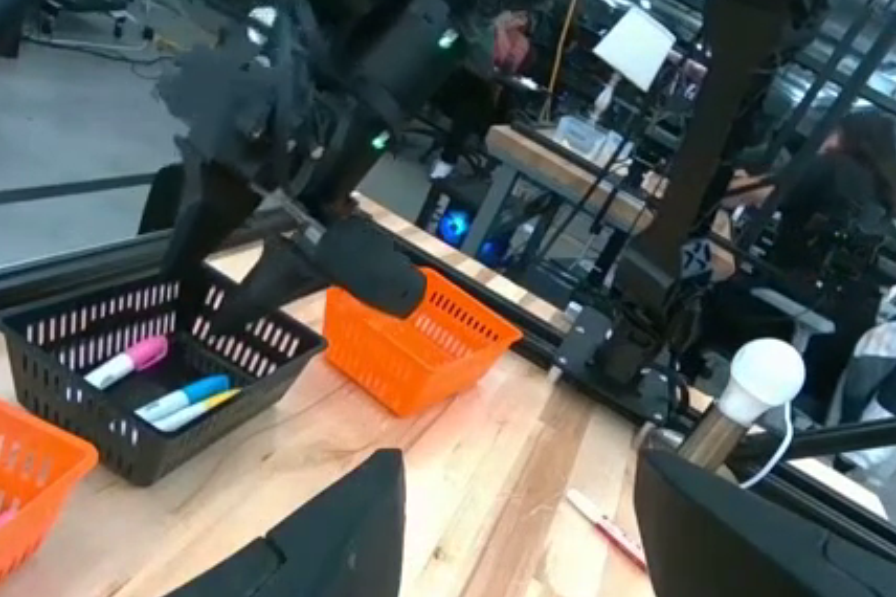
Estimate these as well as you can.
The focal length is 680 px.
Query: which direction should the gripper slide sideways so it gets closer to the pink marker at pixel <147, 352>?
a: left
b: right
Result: a
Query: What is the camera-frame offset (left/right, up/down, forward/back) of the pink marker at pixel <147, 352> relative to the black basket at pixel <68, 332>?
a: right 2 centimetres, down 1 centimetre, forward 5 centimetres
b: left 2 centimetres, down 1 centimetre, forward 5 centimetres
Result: a
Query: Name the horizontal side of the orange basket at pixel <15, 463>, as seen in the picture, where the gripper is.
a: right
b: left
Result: a
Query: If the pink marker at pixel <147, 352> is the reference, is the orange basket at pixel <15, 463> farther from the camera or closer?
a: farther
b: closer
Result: b
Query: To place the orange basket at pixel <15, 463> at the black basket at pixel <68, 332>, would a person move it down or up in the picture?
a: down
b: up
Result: b
